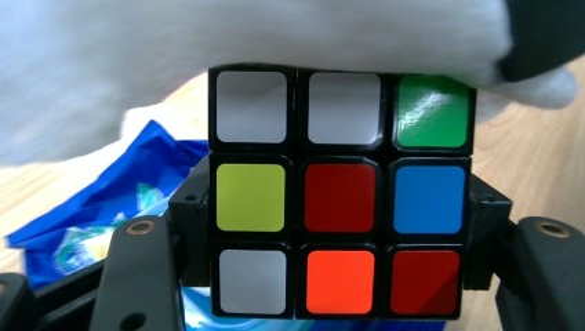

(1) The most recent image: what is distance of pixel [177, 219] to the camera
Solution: Approximately 7.2 cm.
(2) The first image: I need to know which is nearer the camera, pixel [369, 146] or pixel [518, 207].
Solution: I'd say pixel [369, 146].
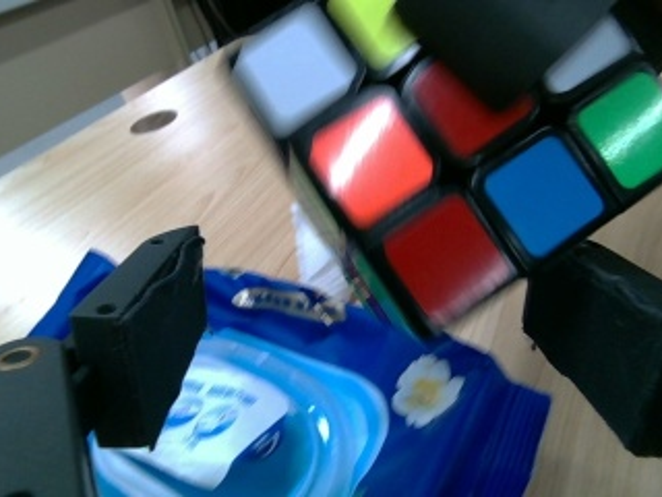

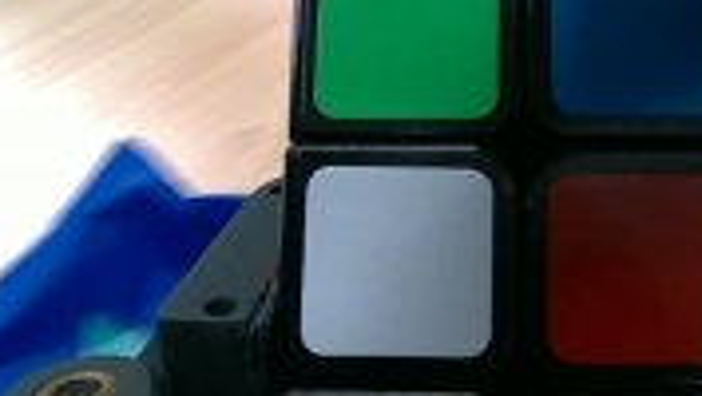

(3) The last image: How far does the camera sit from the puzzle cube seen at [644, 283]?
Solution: About 6.8 cm.
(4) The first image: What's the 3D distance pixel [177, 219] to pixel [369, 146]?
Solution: approx 4.9 cm
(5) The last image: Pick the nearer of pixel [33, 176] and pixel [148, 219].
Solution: Pixel [148, 219] is nearer the lens.
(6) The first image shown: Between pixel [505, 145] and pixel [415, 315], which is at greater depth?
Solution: It would be pixel [505, 145].
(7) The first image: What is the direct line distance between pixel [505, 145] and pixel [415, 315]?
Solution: Roughly 18.0 cm in a straight line.
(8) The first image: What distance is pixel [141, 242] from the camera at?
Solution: Approximately 6.4 cm.
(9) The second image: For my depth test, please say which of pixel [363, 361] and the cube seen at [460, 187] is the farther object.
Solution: Pixel [363, 361] is further.
